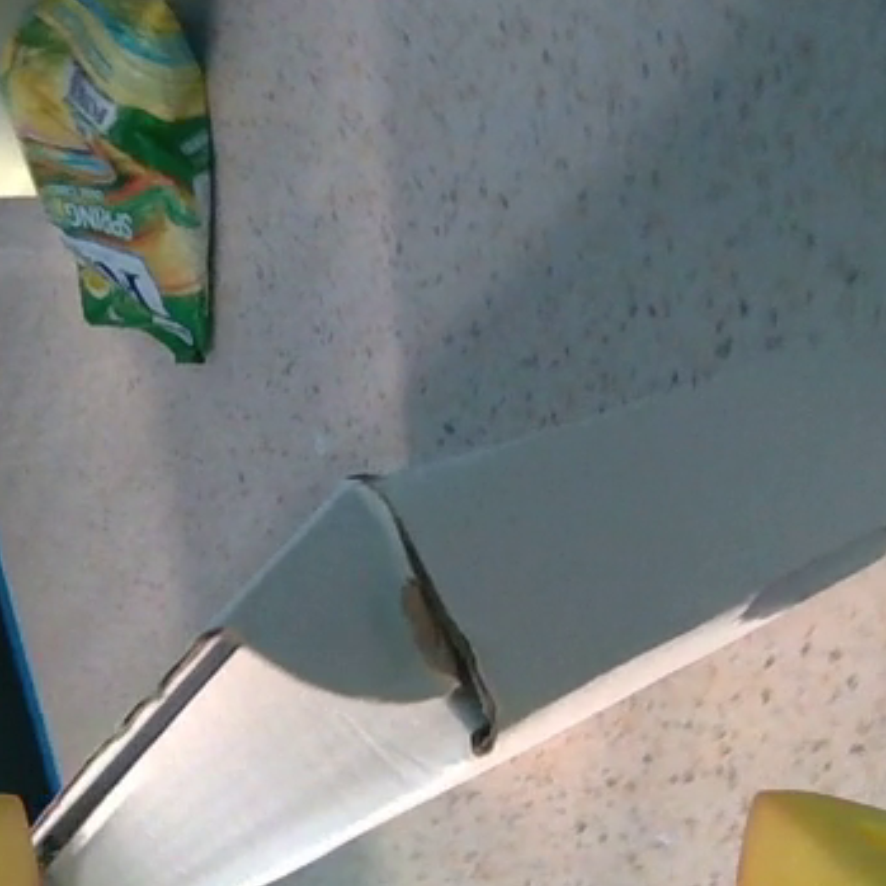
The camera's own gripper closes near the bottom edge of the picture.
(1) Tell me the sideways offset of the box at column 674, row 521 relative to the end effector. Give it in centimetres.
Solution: My estimate is 3.5 centimetres right.
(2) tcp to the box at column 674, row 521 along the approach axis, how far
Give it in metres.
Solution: I'd say 0.038 metres.
